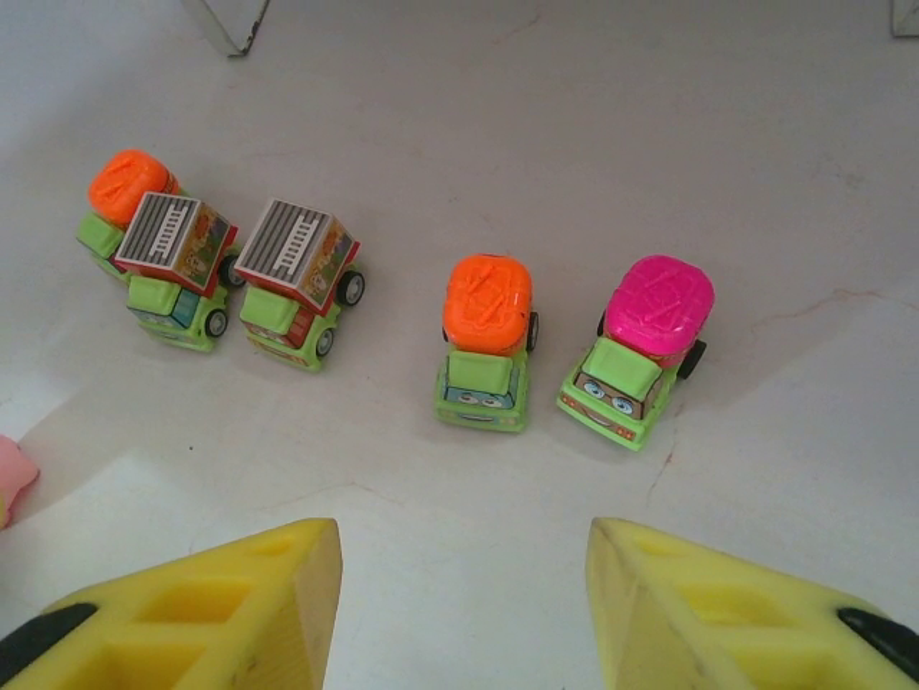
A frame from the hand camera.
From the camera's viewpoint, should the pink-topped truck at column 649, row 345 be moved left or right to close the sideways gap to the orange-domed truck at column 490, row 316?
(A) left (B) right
A

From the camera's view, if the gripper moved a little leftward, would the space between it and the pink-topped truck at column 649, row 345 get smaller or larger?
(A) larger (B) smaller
A

